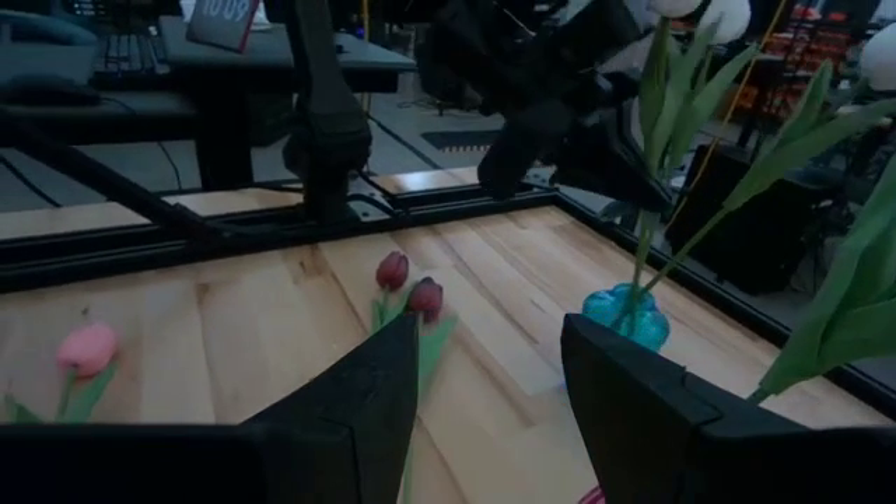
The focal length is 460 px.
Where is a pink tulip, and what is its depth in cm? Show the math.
Location: (88, 349)
Edges: (71, 333), (104, 365)
Apparent size = √((104 − 71)² + (365 − 333)²) = 46 px
True size ≈ 3.6 cm
Depth = focal length × true size ÷ apparent size = 460 × 3.6 ÷ 46 = 36.0 cm
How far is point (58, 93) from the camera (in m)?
0.689
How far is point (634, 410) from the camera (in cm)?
7.3
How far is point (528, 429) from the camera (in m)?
0.355
